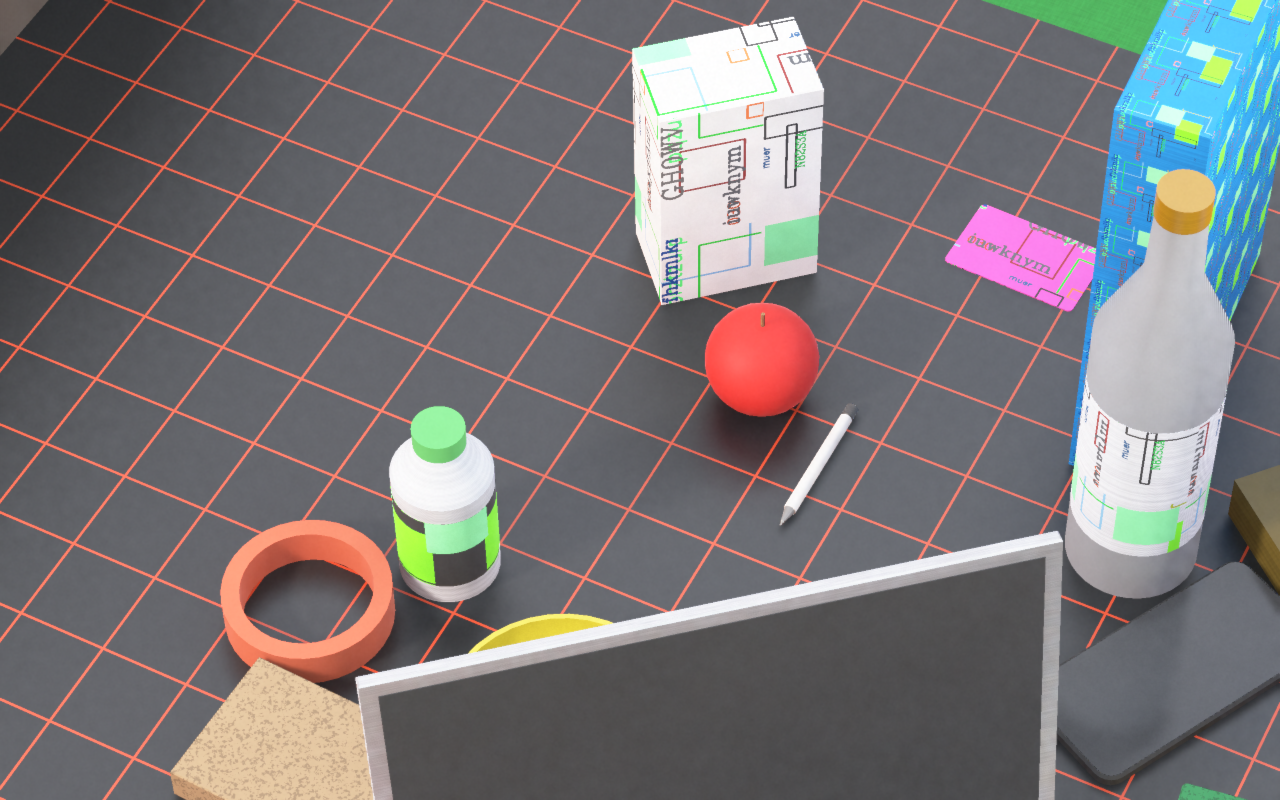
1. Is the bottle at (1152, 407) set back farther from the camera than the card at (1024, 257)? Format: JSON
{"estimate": false}
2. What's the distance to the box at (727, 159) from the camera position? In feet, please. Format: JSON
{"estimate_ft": 6.9}
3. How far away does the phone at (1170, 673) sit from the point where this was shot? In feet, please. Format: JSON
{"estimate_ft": 6.6}
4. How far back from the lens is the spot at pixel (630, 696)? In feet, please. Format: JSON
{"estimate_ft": 5.9}
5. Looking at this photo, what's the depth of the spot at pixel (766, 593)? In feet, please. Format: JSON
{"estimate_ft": 5.8}
